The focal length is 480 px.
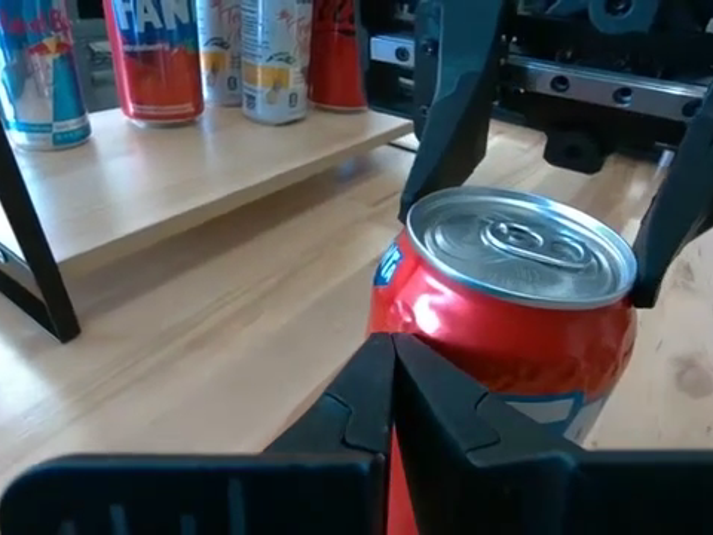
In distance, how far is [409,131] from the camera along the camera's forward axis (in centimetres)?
46.9

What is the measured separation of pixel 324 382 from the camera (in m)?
0.234

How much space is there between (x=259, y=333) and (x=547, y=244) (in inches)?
7.03

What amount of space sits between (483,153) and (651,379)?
0.178m

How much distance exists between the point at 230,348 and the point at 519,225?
17.2 centimetres

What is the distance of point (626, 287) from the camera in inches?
3.97

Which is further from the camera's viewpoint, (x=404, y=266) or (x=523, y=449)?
(x=404, y=266)

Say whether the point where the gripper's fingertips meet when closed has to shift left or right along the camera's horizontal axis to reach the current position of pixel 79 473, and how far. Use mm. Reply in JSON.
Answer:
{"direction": "left", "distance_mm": 29}

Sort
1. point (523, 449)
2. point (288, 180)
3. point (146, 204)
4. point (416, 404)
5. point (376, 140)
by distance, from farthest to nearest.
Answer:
point (376, 140)
point (288, 180)
point (146, 204)
point (416, 404)
point (523, 449)

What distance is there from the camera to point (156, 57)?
1.159ft

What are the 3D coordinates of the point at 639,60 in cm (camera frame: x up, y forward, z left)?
(6.4, 15.0, -8.8)

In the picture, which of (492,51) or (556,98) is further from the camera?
(556,98)

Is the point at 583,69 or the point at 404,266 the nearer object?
the point at 404,266

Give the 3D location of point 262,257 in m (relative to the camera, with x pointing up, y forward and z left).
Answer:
(0.006, 0.321, 0.063)

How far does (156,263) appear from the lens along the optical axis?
11.91 inches

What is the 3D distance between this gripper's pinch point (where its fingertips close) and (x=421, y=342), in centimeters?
1.3

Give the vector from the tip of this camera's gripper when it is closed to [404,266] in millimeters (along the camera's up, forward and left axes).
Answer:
(20, 4, -3)

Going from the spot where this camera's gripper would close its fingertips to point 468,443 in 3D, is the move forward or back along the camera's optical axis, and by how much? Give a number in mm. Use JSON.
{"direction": "back", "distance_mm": 50}

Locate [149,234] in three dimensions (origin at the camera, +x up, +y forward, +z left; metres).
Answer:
(0.018, 0.256, 0.111)

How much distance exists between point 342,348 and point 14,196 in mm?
162

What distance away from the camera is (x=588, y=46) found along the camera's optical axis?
15.5 centimetres

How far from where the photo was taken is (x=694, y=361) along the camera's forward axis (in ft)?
0.895

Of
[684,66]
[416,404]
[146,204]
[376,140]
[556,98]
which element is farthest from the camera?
[376,140]

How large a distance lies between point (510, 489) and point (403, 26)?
0.180 metres

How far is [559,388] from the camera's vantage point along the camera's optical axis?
0.100 meters

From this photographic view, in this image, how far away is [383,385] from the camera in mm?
77

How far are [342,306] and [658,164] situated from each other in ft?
1.591
